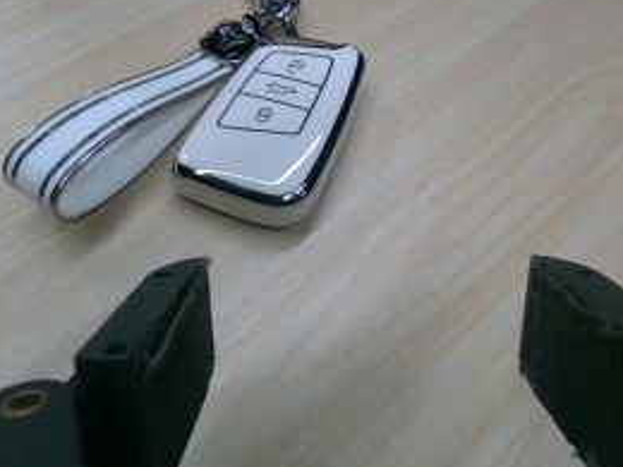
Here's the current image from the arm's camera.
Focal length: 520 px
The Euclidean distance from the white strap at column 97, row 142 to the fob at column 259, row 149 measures 41 mm.
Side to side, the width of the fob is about 39 mm.
